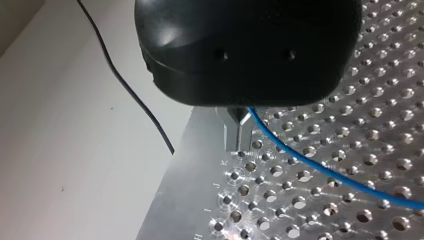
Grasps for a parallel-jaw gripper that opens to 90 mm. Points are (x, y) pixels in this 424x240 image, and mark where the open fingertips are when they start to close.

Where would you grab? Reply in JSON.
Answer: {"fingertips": [[245, 166], [319, 154]]}

